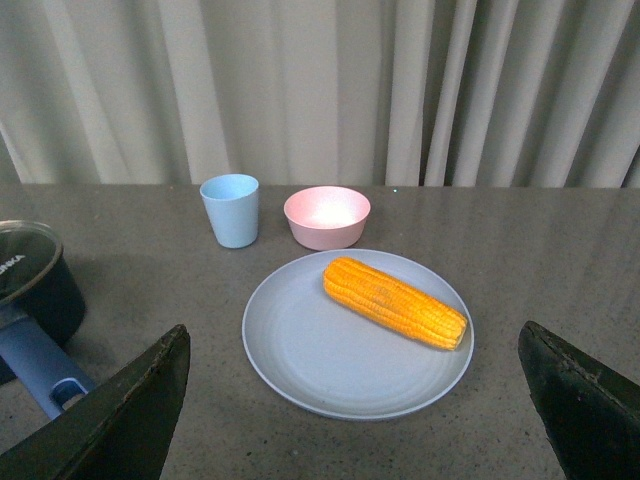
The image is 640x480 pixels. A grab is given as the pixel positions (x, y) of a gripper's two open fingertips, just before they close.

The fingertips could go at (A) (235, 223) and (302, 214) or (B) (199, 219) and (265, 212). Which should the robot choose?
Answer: B

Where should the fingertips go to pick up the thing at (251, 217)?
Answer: [[199, 220], [266, 213]]

